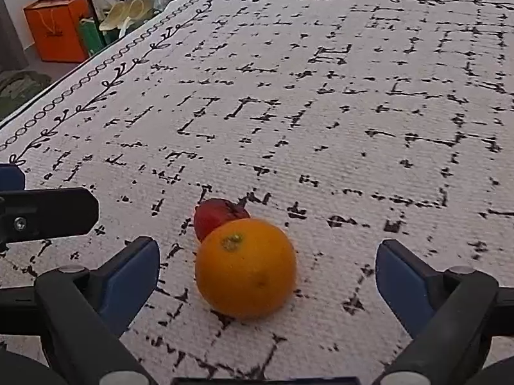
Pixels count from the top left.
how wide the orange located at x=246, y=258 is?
Just about 0.037 metres.

